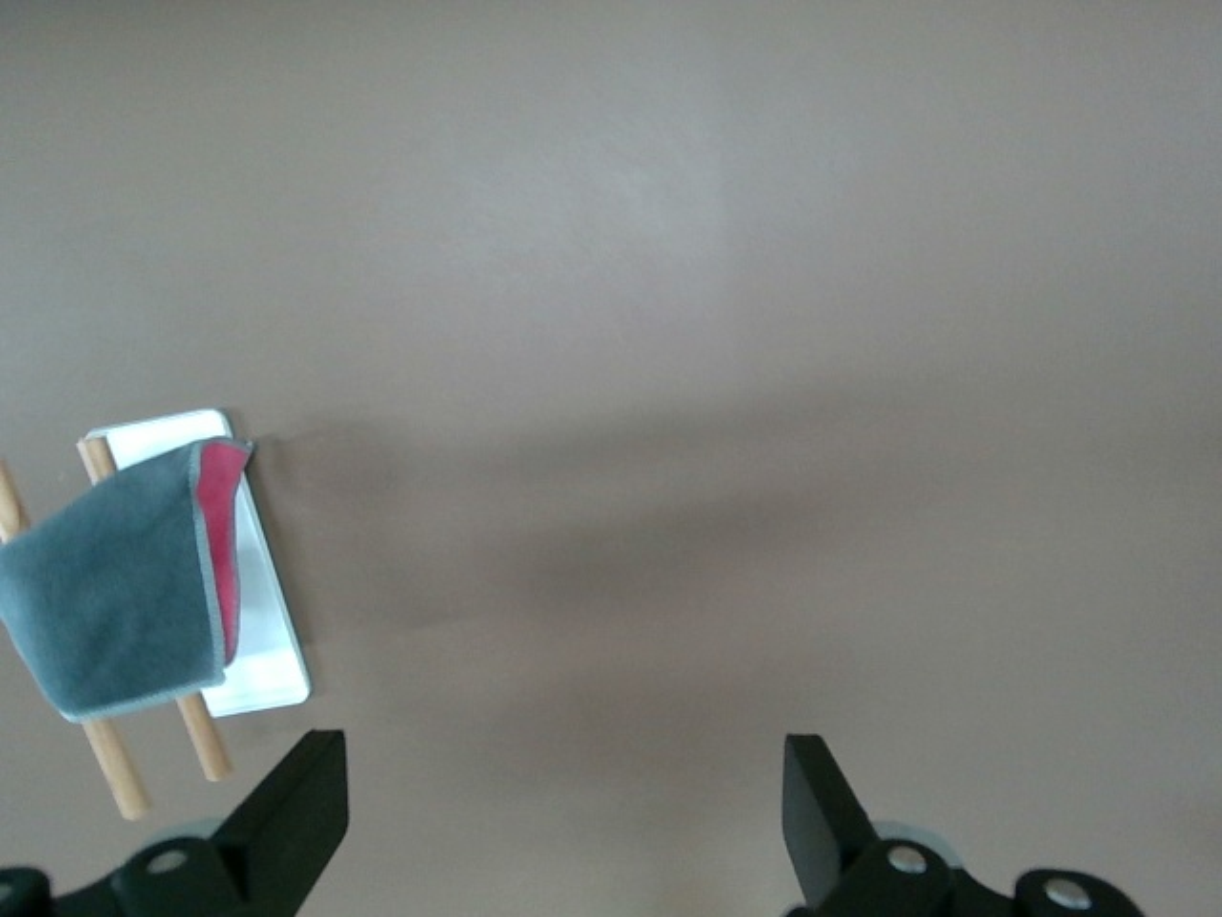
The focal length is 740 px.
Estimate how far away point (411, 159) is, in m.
0.493
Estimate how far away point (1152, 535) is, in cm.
54.3
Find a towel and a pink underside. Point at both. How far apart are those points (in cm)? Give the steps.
Towel: pixel (121, 587), depth ≈ 43.8 cm
Pink underside: pixel (222, 463), depth ≈ 48.8 cm
Gap in the image plane ≈ 8.2 cm
Depth gap = 48.8 − 43.8 = 5.0 cm
Distance = √(gap in the image plane² + depth gap²) = √(8.2² + 5.0²) = 9.6 cm
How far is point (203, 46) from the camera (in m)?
0.480
